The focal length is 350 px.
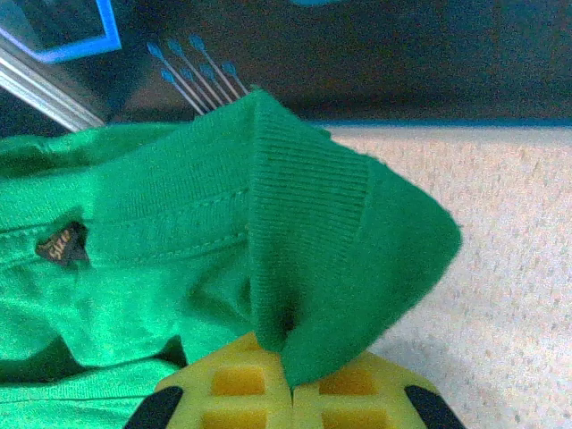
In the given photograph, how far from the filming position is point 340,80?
0.365m

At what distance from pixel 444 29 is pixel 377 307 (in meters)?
0.282

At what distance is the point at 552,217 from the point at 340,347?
11.18 inches

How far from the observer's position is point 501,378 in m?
0.244

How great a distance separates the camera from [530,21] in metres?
0.244

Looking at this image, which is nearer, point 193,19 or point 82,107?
point 193,19

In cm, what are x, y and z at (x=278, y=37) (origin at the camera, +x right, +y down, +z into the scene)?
(-0.9, -17.6, 33.7)

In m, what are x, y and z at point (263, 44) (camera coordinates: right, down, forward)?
(-0.024, -0.176, 0.353)

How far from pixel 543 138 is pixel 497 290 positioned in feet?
0.472

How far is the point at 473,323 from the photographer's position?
0.871 ft

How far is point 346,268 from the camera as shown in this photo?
0.073 metres

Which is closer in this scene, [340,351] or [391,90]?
[340,351]

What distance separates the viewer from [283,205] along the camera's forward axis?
0.250ft

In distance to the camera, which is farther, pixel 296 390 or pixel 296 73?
pixel 296 73

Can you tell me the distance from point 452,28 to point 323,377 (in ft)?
0.964

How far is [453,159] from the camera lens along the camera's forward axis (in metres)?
0.326

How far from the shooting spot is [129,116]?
2.062 feet

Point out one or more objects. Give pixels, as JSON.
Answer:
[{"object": "small dark label", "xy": [62, 244]}]
